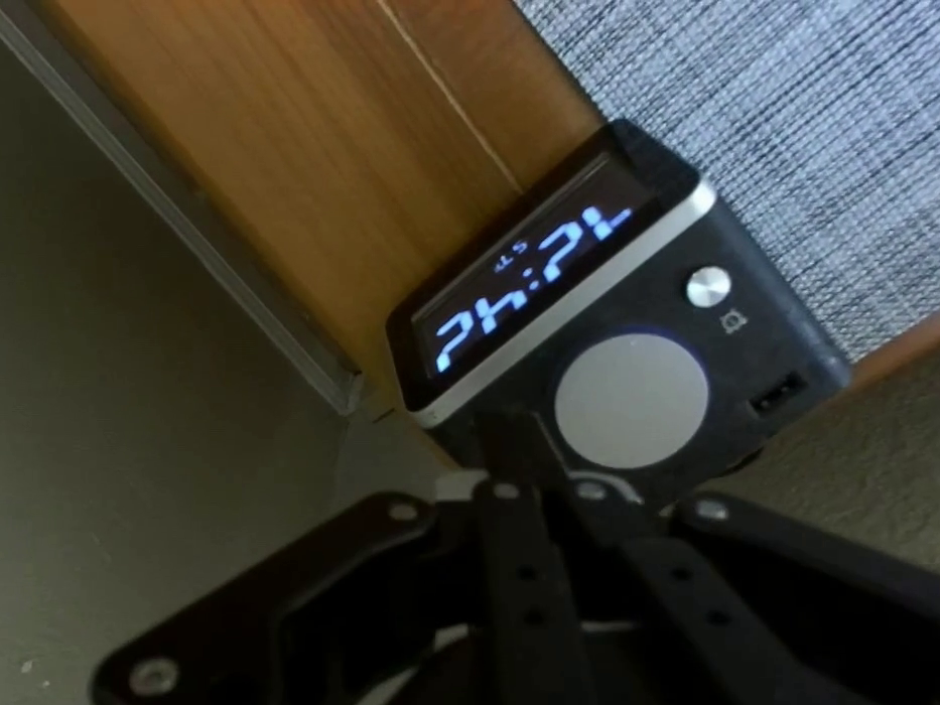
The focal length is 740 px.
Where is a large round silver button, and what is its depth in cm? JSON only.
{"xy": [632, 401], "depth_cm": 19.5}
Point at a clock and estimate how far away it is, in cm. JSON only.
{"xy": [452, 303], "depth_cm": 23.5}
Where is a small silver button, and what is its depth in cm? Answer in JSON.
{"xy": [708, 288], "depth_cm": 18.4}
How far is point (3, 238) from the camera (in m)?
0.537
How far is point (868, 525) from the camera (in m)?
0.315
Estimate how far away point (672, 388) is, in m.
0.193
